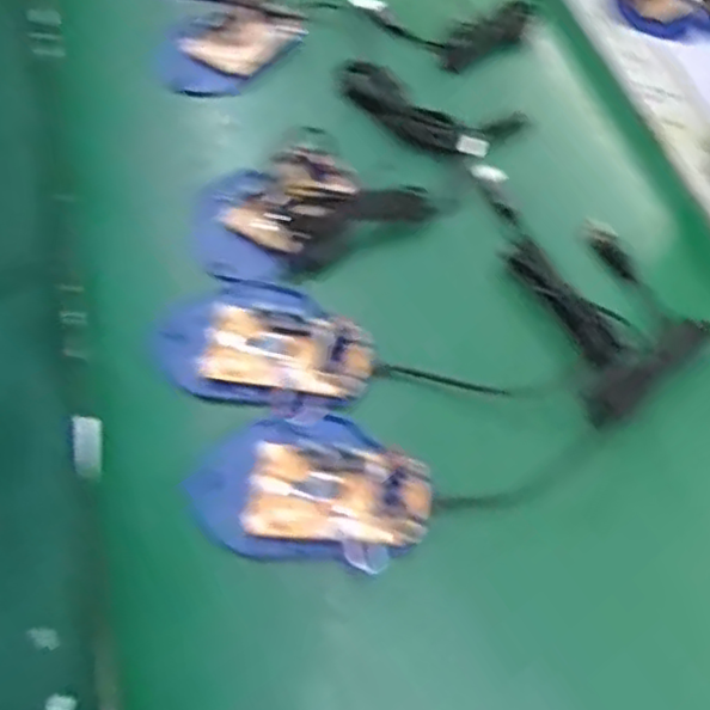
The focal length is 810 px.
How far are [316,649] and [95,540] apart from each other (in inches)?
4.43

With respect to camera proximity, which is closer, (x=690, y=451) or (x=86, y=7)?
(x=690, y=451)

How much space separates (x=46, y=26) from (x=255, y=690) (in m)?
0.462

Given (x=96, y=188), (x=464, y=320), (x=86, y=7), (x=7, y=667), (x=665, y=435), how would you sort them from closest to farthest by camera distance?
1. (x=7, y=667)
2. (x=665, y=435)
3. (x=464, y=320)
4. (x=96, y=188)
5. (x=86, y=7)

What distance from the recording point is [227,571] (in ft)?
1.325

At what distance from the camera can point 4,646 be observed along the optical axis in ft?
1.288

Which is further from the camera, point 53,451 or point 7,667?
point 53,451

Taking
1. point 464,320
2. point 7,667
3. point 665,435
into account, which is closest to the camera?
point 7,667

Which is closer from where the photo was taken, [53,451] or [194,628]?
[194,628]

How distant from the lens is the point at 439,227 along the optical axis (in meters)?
0.499

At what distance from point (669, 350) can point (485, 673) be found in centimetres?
19.6

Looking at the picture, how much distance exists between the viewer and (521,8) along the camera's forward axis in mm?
597

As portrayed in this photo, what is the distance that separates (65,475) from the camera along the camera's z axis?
43.7 centimetres

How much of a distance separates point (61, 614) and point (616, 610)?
10.25 inches

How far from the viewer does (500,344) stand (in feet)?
1.509

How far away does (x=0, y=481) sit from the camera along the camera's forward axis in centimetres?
43.8

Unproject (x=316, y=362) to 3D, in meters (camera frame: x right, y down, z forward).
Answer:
(-0.018, 0.002, 0.450)

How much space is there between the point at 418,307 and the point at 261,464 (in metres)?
0.128

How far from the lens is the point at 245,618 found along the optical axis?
402mm

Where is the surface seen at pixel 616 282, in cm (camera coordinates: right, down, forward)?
(16.3, -4.5, 48.1)

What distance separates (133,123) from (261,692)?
14.04 inches

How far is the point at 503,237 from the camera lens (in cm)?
49.8

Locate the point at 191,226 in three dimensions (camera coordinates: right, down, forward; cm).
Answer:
(-9.3, -7.9, 50.7)
